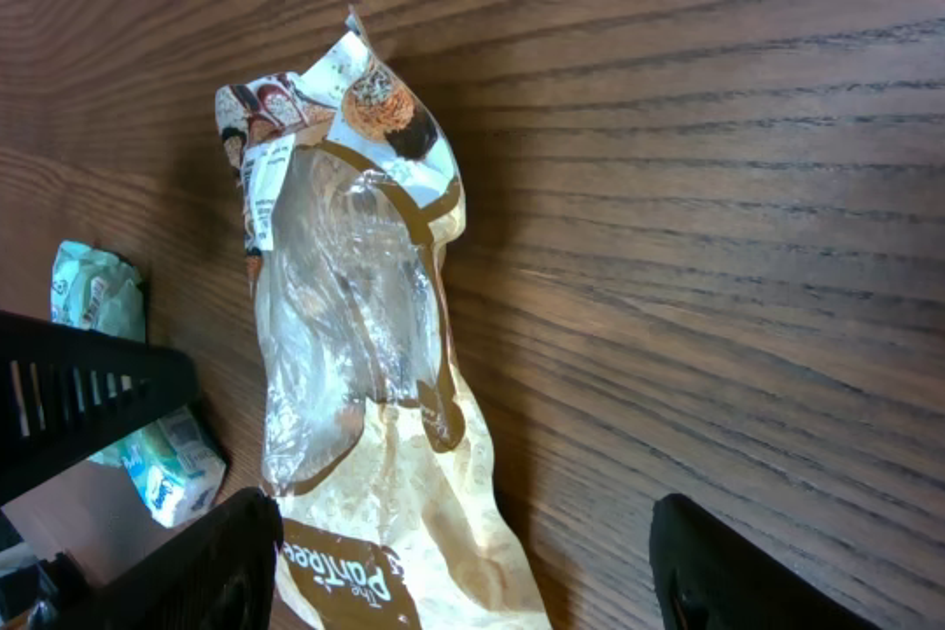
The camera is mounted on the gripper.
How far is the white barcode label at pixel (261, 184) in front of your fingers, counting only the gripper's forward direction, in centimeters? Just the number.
12

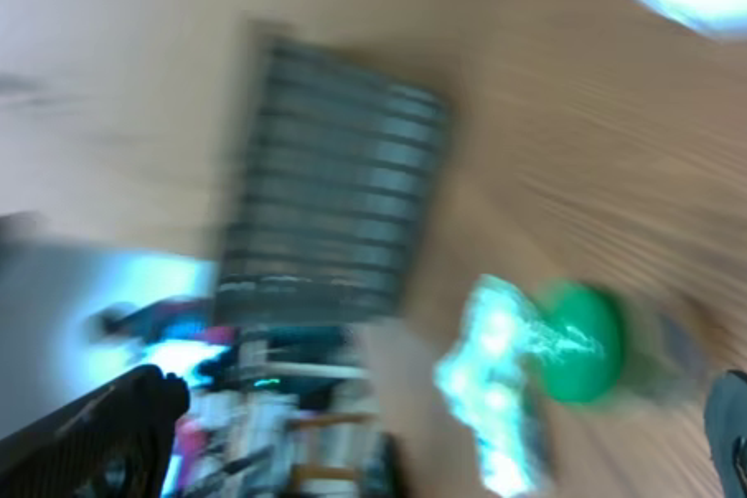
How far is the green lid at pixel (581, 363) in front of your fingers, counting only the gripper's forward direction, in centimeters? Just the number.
14

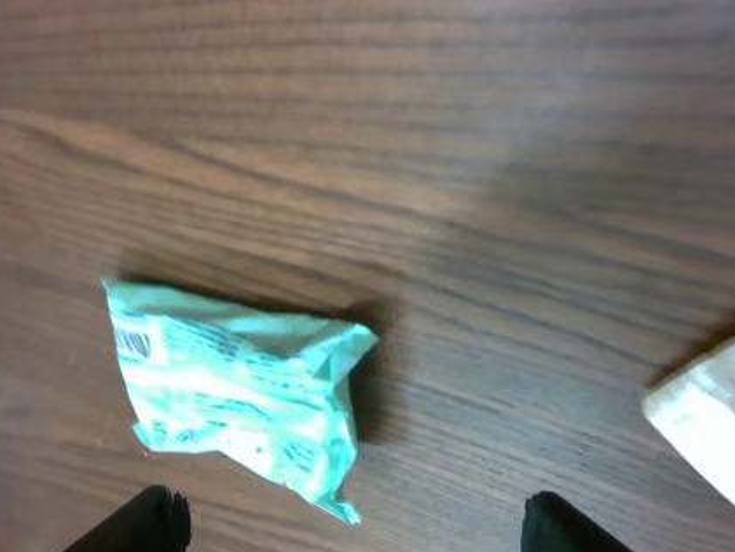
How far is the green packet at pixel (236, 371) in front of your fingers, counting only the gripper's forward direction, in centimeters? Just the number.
10

